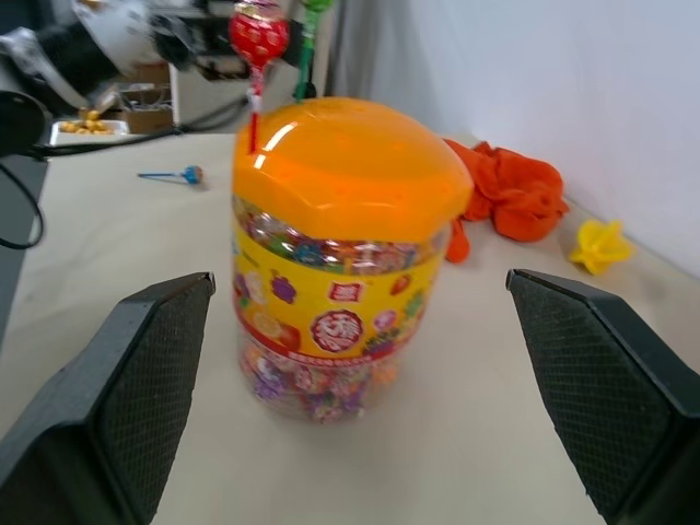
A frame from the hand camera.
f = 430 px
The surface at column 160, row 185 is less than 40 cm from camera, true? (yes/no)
No.

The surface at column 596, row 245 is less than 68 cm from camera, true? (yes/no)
Yes.

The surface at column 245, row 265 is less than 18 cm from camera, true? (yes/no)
No.

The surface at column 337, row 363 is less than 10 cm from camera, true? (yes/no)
No.

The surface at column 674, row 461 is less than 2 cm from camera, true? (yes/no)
No.

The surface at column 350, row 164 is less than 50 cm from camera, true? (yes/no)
Yes.

